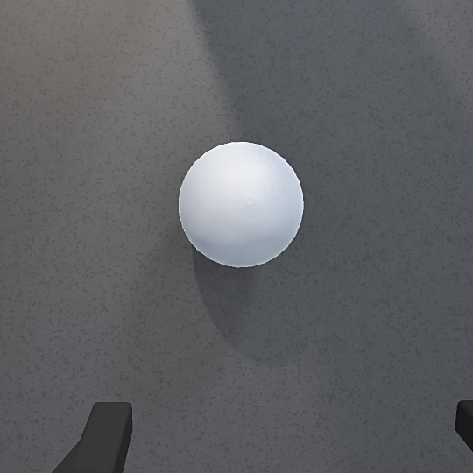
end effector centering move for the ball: Left: 0.4 cm, up: 2.6 cm.
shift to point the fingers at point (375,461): Right: 7.0 cm, down: 11.4 cm.
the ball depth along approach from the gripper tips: 11.8 cm.
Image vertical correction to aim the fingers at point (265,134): Up.
